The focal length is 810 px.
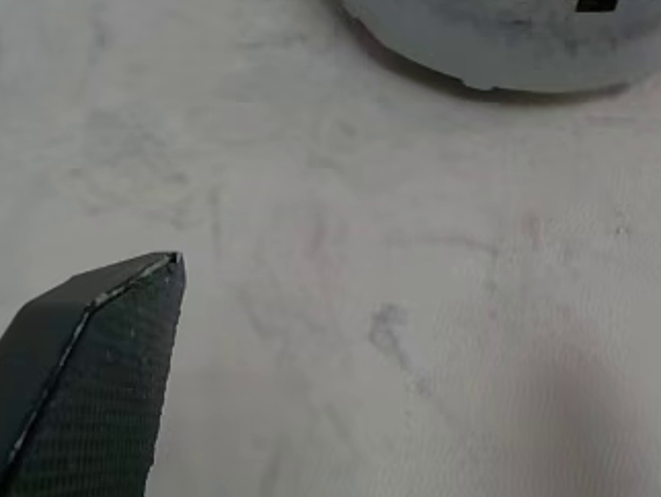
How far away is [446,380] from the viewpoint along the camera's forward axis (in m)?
0.137

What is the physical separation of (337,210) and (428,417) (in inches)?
1.78

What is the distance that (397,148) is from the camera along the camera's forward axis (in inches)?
6.60

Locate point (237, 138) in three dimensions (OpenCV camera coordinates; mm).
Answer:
(-19, -23, 167)

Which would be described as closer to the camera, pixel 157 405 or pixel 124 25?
pixel 157 405

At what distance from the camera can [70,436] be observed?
69 mm

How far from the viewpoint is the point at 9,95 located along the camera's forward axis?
0.170 m

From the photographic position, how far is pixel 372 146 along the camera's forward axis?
0.550 feet

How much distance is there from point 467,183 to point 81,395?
107mm

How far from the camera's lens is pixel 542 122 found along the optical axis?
17.4 cm

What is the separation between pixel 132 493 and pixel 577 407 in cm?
8.0

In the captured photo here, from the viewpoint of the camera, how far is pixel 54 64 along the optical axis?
0.578 feet

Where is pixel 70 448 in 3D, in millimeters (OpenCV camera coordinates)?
(-22, 17, 69)

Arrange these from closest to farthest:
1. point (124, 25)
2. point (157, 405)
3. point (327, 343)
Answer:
point (157, 405), point (327, 343), point (124, 25)

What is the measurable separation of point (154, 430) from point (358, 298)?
5.9 centimetres

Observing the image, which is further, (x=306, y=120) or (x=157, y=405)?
(x=306, y=120)

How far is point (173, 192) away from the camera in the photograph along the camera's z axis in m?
0.158

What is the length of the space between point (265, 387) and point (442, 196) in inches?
2.11

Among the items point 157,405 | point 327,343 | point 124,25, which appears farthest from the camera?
point 124,25

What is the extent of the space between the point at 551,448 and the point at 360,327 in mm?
38

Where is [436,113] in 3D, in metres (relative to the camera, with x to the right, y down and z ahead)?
(0.023, -0.029, 0.174)

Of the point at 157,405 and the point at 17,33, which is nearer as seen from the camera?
the point at 157,405

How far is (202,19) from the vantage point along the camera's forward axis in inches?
7.38
